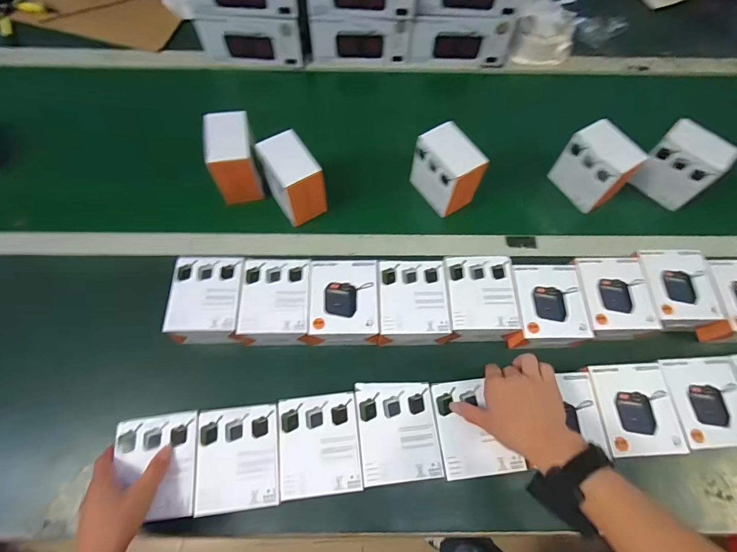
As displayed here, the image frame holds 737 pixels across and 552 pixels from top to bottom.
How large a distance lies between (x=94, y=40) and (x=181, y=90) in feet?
0.651

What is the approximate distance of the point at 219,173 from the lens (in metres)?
0.615

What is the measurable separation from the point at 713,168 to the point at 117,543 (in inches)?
35.79

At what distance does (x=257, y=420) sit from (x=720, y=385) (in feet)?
1.950

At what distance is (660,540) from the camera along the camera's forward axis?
0.996 feet

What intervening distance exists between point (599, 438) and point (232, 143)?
647mm

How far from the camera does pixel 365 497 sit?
529 mm

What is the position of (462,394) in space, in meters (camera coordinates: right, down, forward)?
(0.121, 0.153, 0.528)

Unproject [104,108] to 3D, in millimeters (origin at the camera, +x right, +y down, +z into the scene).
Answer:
(-513, -325, 798)

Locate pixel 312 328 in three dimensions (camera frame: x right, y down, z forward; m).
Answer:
(-0.077, 0.072, 0.562)

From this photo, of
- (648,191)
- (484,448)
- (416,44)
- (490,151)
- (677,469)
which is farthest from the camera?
(490,151)

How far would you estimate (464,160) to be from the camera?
2.036 feet

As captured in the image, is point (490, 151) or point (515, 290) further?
point (490, 151)

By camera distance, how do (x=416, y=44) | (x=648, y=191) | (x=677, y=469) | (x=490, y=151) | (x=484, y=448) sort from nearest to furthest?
(x=484, y=448) → (x=677, y=469) → (x=648, y=191) → (x=416, y=44) → (x=490, y=151)

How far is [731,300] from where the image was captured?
1.896 ft

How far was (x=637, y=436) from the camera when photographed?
0.503 metres

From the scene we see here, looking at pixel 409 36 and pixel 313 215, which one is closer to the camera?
pixel 313 215

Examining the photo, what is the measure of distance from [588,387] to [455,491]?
0.218 metres

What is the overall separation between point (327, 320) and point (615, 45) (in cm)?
101.5

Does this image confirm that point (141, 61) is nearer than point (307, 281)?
No

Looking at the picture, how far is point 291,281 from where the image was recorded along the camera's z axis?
587 mm

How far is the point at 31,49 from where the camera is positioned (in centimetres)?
83.8

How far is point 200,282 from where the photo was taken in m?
0.579
